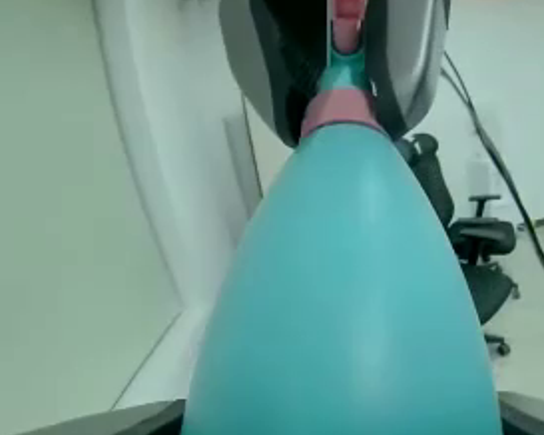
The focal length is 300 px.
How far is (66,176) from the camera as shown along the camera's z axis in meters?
1.32

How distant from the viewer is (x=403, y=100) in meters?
0.08

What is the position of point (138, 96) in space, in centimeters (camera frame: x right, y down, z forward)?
(-81.1, -72.6, 175.2)

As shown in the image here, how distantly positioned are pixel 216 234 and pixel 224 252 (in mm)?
186

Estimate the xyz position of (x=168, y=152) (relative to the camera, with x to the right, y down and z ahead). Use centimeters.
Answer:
(-67.5, -42.3, 195.4)

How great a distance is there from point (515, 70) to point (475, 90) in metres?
0.49

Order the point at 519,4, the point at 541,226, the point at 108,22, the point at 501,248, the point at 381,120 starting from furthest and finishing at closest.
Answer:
the point at 541,226 → the point at 519,4 → the point at 108,22 → the point at 501,248 → the point at 381,120

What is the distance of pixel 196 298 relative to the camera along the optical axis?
2.05 m

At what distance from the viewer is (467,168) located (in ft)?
7.91

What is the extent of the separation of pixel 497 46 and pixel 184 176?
288.2 centimetres

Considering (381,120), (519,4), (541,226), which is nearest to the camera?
(381,120)

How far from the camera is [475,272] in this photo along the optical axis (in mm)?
1353

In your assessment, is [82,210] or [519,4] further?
[519,4]

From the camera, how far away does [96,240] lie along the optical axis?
4.699 feet

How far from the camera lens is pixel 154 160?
1839mm

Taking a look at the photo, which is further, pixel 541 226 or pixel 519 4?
pixel 541 226

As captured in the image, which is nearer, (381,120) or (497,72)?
(381,120)

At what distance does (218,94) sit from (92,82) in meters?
1.25

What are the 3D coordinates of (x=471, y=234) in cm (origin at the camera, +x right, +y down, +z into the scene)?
(105.6, 7.4, 138.6)

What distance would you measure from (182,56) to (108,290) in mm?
1916

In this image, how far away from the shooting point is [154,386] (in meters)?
1.34

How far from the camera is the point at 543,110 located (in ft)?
7.01

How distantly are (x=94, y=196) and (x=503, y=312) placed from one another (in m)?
2.53
